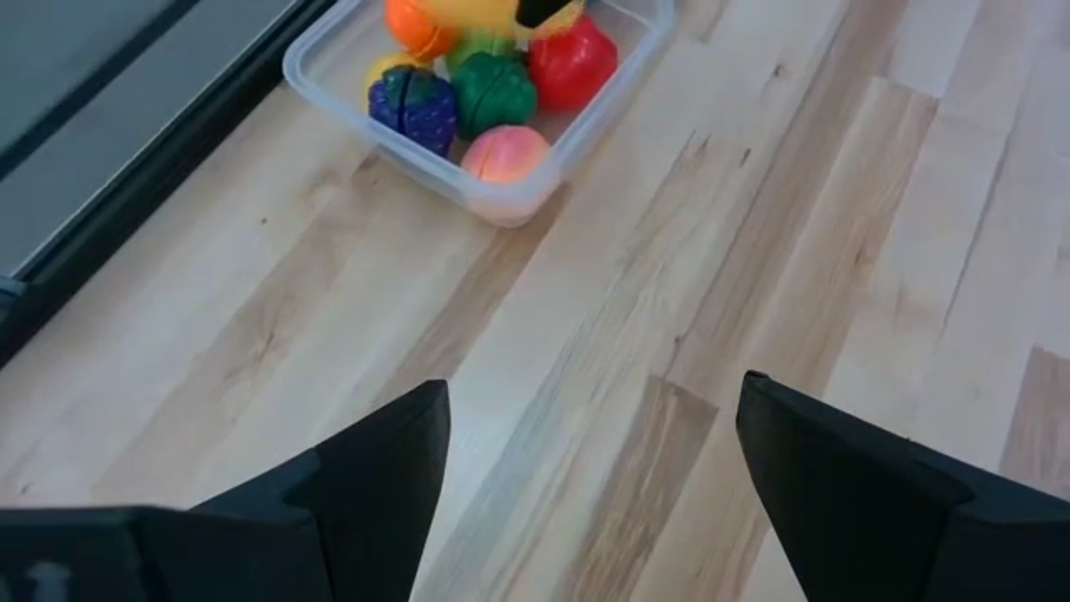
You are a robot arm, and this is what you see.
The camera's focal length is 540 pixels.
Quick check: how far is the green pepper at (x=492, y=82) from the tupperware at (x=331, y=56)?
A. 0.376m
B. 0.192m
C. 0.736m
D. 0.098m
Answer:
D
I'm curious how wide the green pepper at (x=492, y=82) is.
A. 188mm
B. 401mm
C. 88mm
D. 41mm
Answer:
D
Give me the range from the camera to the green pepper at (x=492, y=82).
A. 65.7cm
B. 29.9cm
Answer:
B
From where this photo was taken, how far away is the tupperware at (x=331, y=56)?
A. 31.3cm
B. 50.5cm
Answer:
A
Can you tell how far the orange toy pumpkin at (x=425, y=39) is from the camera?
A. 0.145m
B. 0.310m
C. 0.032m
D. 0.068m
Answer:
B
